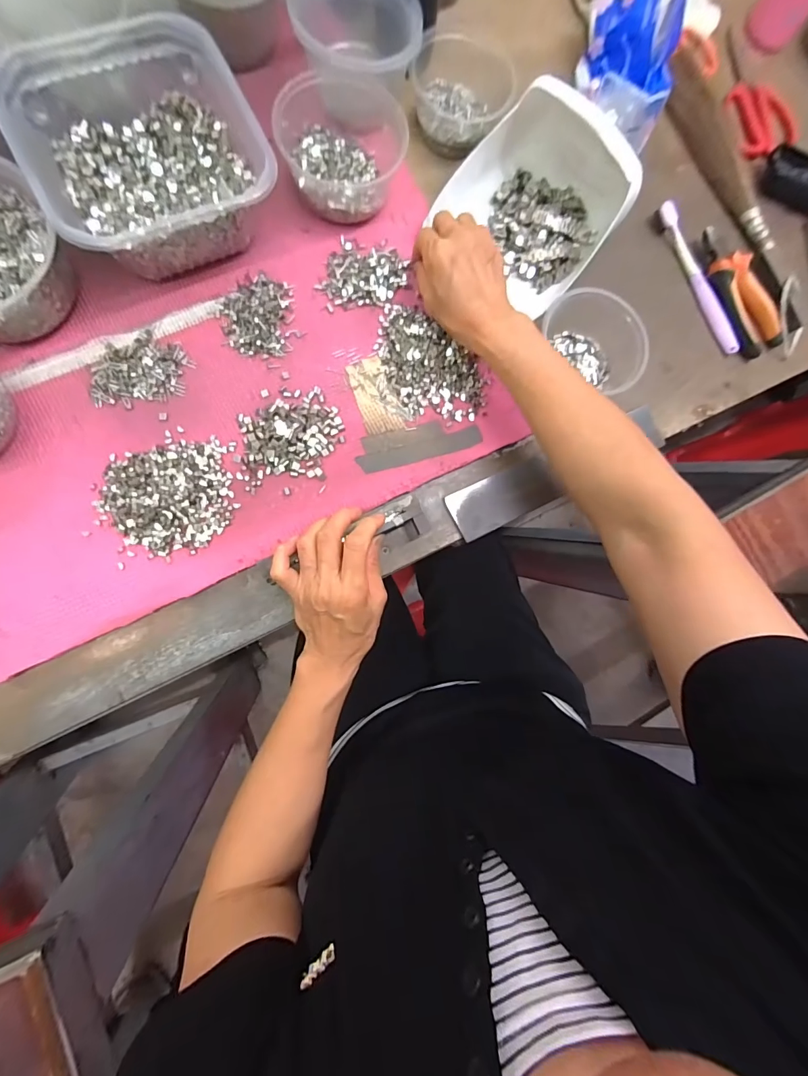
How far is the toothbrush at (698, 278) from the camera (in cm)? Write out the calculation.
Edge pixels: (660, 205), (731, 355)
True size parallel to the image plane ≈ 19.2 cm
Size in the image = √((731 - 660)² + (355 - 205)²) = 166 px
Focal length ≈ 410 px
Distance from the camera = focal length · true size / size in the image = 410 · 19.2 / 166 = 47.4 cm
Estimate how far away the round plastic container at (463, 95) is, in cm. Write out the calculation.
Edge pixels: (456, 32), (456, 159)
True size parallel to the image plane ≈ 13.5 cm
Size in the image = 159 - 32 = 127 px
Distance from the camera = focal length · true size / size in the image = 410 · 13.5 / 127 = 43.6 cm
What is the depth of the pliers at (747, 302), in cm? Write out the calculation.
Edge pixels: (707, 227), (760, 355)
True size parallel to the image plane ≈ 15.9 cm
Size in the image = √((760 - 707)² + (355 - 227)²) = 139 px
Distance from the camera = focal length · true size / size in the image = 410 · 15.9 / 139 = 46.9 cm
